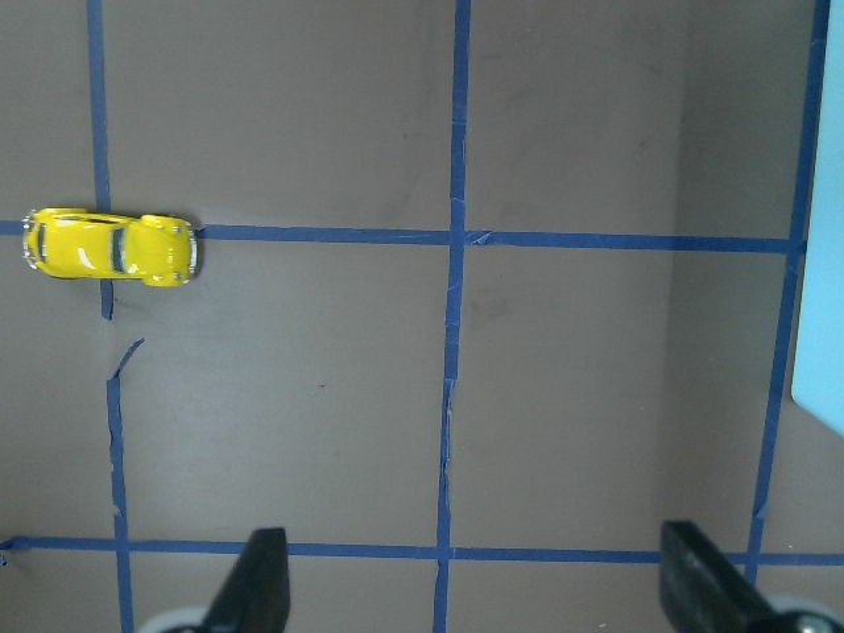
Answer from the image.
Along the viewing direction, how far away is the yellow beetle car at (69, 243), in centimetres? ~40.1 cm.
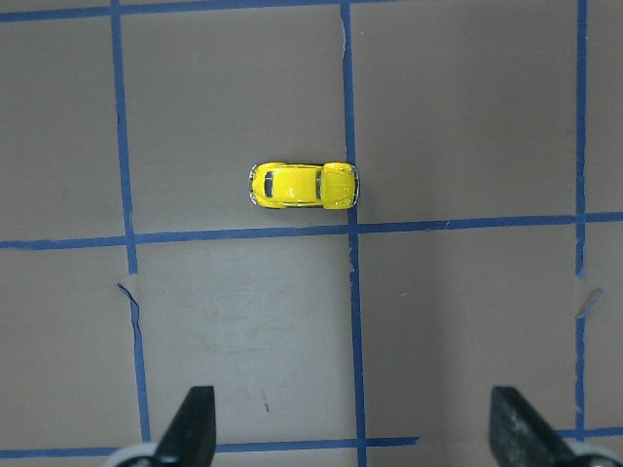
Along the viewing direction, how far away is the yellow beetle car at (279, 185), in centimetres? ~44.2 cm.
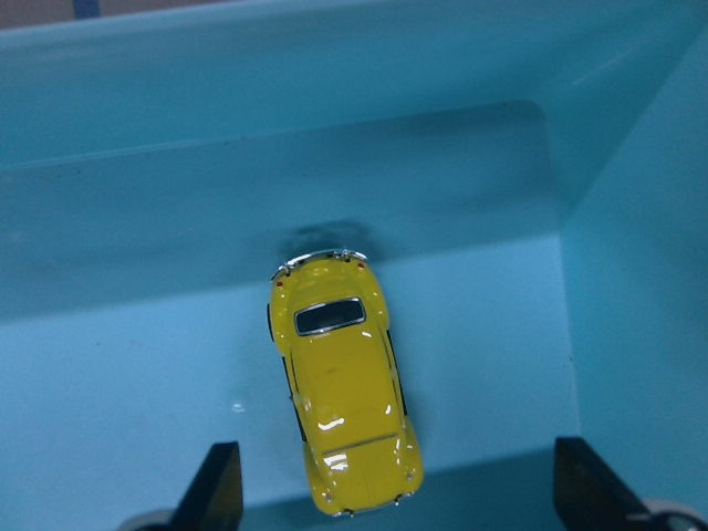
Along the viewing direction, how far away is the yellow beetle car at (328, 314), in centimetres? ~19.2 cm.
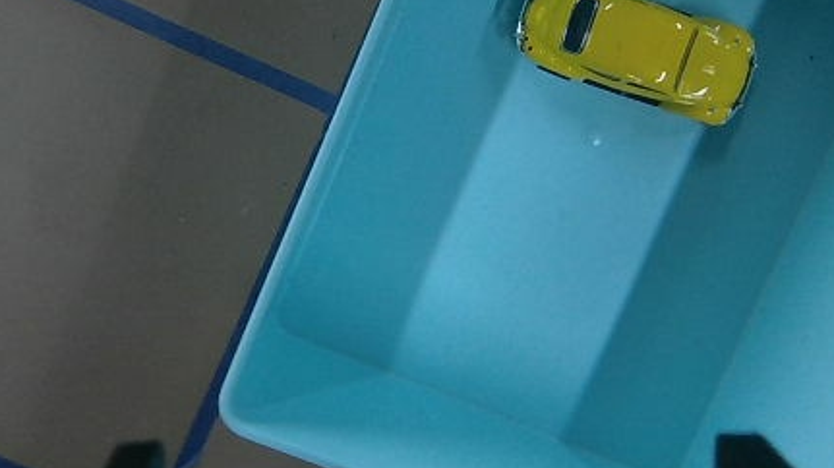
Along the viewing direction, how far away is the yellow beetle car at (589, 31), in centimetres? ~40.1 cm.
